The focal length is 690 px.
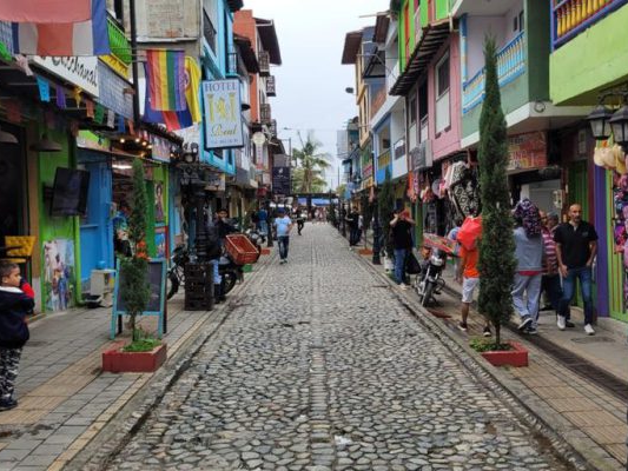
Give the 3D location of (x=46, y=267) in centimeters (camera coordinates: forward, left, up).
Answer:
(1118, 429, -52)

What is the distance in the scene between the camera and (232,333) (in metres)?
10.2

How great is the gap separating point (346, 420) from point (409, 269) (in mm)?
9613

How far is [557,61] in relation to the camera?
904 cm

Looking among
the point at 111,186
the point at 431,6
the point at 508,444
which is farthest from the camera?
the point at 431,6

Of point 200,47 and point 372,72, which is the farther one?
point 372,72

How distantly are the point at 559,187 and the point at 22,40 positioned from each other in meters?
9.16

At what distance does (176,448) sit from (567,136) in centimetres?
865

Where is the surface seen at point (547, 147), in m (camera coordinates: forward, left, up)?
(11.60, -3.93, 1.48)

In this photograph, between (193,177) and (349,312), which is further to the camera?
(193,177)

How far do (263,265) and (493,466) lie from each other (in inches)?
714

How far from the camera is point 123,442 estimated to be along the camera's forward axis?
5.38 m

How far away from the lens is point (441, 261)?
11939 mm

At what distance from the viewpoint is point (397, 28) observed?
25901 millimetres

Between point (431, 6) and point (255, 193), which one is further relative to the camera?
point (255, 193)

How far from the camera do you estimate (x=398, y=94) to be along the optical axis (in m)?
25.5

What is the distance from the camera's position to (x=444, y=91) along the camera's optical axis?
1808 cm

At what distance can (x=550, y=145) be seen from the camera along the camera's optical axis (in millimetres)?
11633

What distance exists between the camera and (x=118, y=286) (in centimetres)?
896

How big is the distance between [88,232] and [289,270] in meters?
7.87

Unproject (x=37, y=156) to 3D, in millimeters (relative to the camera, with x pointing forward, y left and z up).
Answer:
(11018, 4372, 1256)

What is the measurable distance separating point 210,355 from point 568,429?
468 cm

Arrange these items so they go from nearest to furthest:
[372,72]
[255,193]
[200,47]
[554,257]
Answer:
[554,257] → [200,47] → [372,72] → [255,193]
